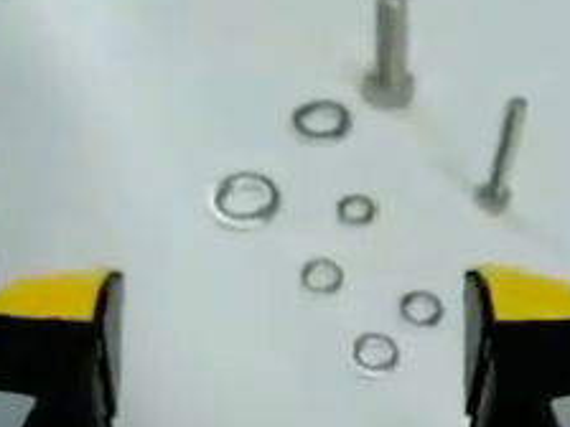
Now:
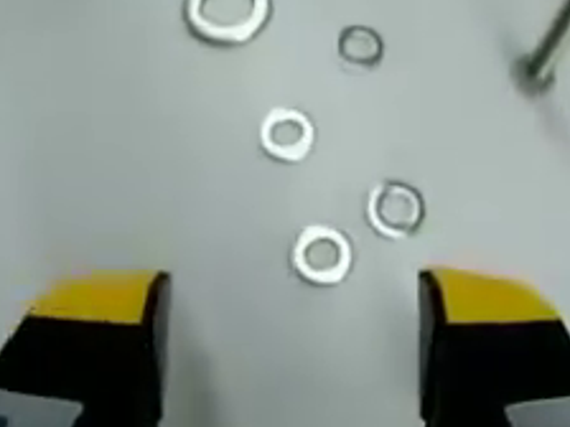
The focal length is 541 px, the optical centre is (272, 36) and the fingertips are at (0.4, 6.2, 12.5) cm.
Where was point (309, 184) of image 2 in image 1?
[345, 308]
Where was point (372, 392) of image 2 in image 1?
out of view
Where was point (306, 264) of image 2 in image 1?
[358, 364]
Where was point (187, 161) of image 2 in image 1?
[241, 310]
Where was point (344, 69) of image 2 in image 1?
[349, 227]
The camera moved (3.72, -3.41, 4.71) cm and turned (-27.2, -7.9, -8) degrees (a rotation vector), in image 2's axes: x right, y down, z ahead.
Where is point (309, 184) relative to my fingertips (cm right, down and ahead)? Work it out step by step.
Match in image 1: (345, 308)
Lens distortion: too large to triangulate
Estimated depth: about 17.2 cm
Right of the camera = (x - centre x) * depth / focal length = (309 - 272) * 17.2 / 541 = 1.2 cm
Down from the camera = (y - centre y) * depth / focal length = (184 - 36) * 17.2 / 541 = 4.7 cm
Offset = (right, down, depth) - fingertips = (1.2, 4.7, 17.2) - (0.4, 6.2, 12.5) = (0.8, -1.5, 4.7) cm
Between the fingers? no
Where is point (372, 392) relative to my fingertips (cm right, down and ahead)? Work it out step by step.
Match in image 1: out of view, so can't triangulate
Estimated depth: about 13.3 cm
Right of the camera: about 3.0 cm
Down from the camera: about 10.6 cm
Offset = (right, down, depth) - fingertips = (3.0, 10.6, 13.3) - (0.4, 6.2, 12.5) = (2.6, 4.4, 0.8) cm
Between the fingers? no
